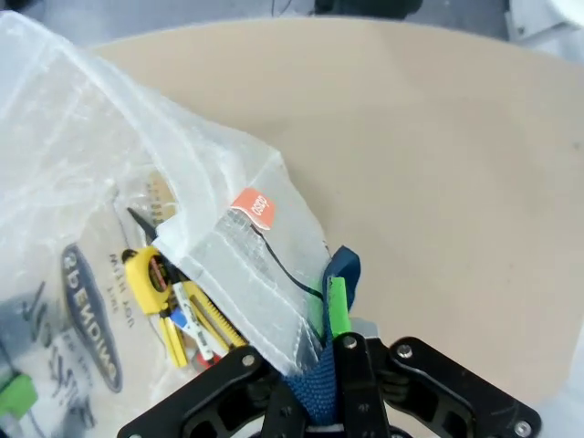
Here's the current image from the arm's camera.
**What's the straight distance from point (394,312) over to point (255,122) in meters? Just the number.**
0.283

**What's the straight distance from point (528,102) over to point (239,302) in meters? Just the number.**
0.496

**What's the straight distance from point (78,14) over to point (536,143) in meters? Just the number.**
1.716

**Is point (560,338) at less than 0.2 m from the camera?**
No

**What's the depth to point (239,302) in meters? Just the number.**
0.094

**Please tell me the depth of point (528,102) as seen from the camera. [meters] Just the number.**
0.371

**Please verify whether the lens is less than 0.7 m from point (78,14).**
No

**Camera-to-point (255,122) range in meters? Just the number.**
0.353

